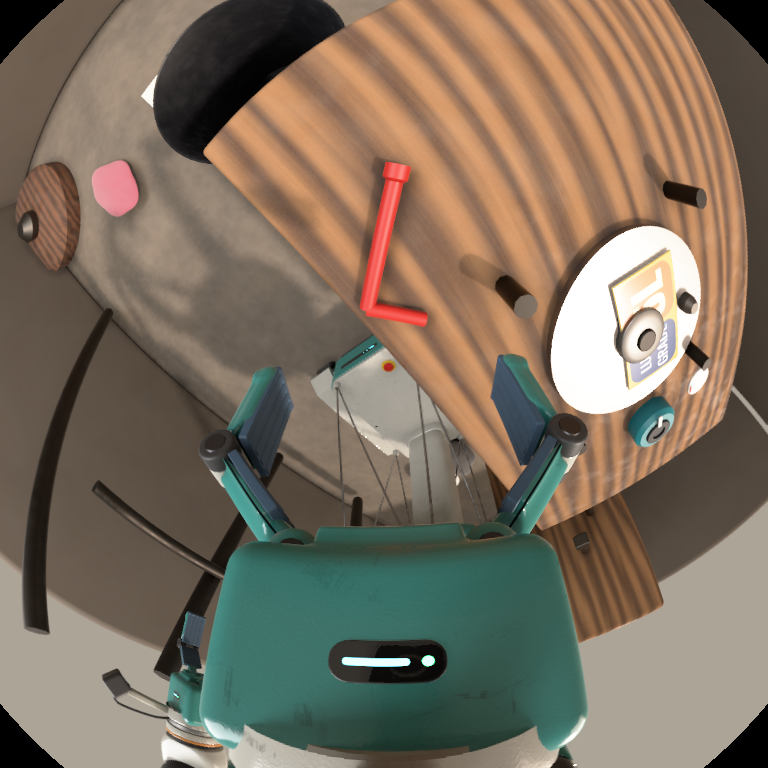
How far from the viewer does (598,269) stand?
228 mm

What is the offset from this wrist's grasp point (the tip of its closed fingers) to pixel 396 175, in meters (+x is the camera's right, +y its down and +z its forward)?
(0.006, -0.153, 0.050)

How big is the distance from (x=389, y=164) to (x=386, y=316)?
0.434ft

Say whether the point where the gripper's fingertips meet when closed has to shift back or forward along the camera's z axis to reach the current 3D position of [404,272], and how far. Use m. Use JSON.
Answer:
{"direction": "forward", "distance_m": 0.117}

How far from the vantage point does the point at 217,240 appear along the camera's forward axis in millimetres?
908

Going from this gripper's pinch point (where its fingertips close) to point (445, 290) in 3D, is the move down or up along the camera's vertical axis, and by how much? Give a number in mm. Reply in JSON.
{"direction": "up", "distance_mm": 84}

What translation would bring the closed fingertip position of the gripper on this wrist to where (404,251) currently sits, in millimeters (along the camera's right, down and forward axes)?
(15, -113, 106)

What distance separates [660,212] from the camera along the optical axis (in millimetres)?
187

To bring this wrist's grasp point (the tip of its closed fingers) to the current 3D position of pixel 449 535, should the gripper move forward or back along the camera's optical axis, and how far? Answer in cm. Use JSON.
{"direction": "back", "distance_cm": 8.0}

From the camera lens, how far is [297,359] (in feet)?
4.056

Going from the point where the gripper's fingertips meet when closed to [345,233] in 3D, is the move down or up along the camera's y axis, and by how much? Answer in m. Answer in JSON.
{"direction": "up", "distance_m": 0.126}

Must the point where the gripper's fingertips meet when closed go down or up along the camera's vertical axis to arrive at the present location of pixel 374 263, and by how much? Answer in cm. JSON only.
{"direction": "up", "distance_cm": 9.8}

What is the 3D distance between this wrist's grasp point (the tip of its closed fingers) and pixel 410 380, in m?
0.898

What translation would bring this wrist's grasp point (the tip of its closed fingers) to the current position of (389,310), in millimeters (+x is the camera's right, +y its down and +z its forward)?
(2, -64, 128)

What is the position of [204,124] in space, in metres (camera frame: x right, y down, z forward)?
(-0.469, -0.678, 0.476)

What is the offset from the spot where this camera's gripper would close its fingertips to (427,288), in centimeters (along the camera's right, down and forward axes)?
(3.7, -8.5, 12.6)

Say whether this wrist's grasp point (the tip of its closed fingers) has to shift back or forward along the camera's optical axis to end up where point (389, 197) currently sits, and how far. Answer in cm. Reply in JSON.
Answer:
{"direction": "forward", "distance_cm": 6.3}

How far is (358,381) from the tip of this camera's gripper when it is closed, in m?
0.901
